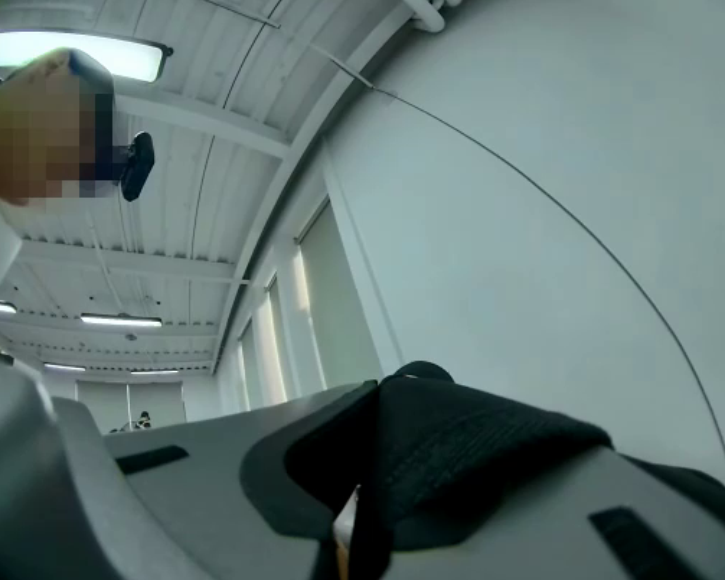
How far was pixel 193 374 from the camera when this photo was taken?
5.32 m

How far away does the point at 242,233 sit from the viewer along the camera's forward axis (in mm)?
2200

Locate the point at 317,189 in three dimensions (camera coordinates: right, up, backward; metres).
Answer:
(-0.357, 0.778, -1.580)

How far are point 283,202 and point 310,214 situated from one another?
356mm

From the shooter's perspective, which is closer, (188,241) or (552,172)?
(552,172)

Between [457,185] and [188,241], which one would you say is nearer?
[457,185]

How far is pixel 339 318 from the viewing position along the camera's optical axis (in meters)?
1.38

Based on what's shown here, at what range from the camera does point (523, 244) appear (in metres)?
0.48

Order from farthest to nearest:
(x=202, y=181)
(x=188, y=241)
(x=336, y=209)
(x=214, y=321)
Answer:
(x=214, y=321)
(x=188, y=241)
(x=202, y=181)
(x=336, y=209)

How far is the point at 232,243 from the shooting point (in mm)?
2297

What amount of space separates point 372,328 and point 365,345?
32.7 cm

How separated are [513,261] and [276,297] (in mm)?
2388

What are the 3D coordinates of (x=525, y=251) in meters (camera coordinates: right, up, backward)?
(0.429, 0.098, -0.476)

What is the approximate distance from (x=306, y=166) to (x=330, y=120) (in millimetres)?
410

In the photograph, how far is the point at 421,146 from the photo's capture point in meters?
0.75

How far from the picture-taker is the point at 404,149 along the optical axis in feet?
2.68

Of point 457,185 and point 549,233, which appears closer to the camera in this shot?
point 549,233

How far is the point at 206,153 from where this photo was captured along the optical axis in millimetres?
1314

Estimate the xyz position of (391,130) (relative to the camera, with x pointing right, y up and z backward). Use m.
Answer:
(0.129, 0.768, -0.885)

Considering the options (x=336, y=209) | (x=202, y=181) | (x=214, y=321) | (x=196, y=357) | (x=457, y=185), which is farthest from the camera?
(x=196, y=357)

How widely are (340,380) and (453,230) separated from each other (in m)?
1.12

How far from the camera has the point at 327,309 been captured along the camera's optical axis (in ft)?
4.91

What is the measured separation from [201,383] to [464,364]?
7357 mm
